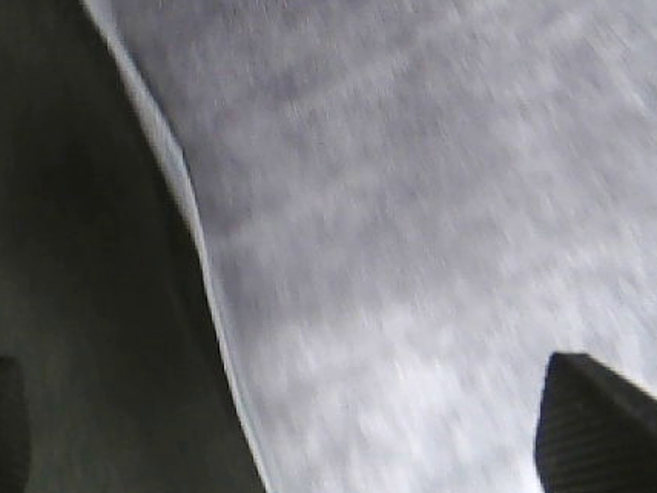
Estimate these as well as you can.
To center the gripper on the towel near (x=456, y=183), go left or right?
Right

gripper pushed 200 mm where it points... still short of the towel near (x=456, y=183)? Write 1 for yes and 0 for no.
0

